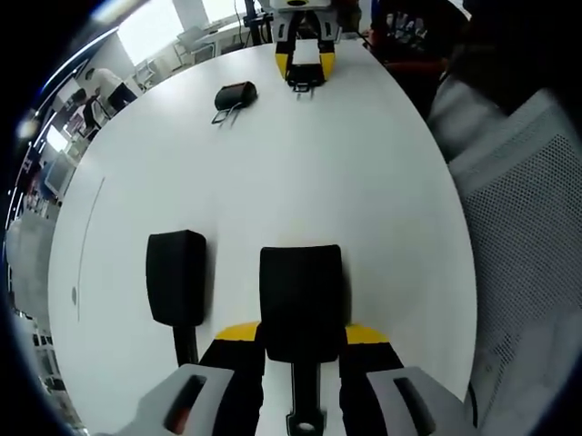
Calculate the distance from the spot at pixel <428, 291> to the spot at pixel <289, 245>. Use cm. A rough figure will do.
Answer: roughly 12 cm
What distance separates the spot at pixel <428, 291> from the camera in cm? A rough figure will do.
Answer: I'd say 12 cm.
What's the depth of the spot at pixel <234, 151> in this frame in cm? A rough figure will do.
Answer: Depth: 18 cm.
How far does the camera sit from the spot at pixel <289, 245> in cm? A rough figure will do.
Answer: The depth is 15 cm.
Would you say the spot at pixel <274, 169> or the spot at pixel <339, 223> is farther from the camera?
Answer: The spot at pixel <274, 169> is further.
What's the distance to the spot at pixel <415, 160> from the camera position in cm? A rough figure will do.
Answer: 16 cm.
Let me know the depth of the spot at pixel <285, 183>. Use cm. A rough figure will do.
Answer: It's about 16 cm away.
